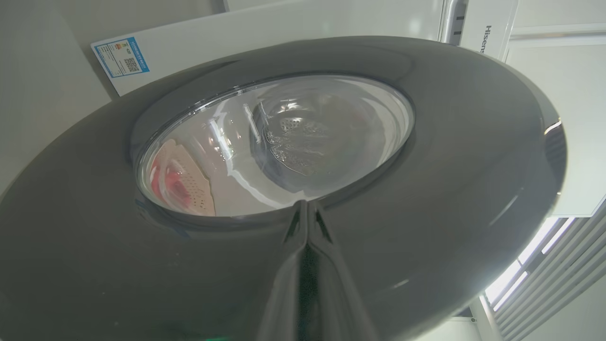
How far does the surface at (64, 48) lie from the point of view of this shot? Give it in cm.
~42.9cm
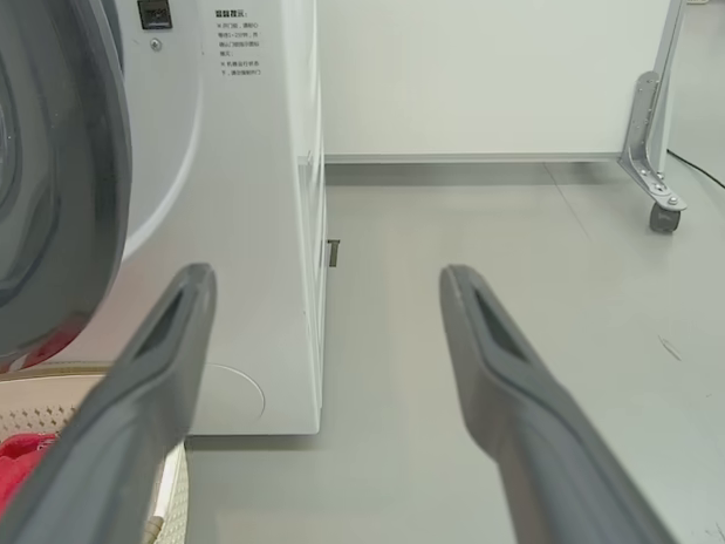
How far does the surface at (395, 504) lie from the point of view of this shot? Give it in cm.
~57.8cm
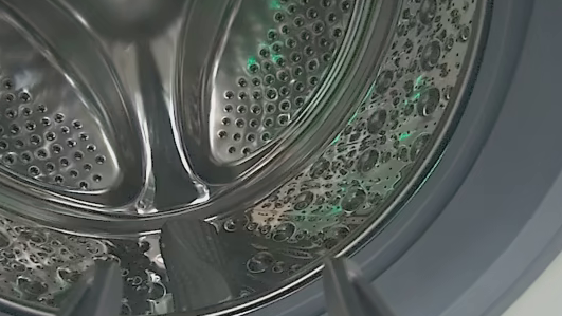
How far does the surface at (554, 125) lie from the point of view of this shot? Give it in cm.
~19.7cm
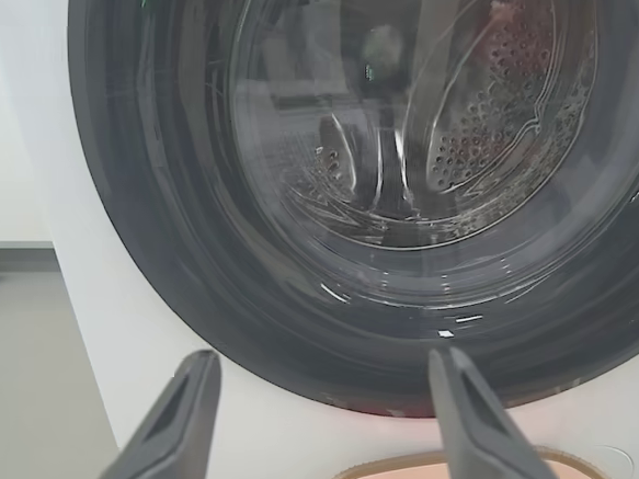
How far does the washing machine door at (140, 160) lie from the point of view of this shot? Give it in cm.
~35.2cm
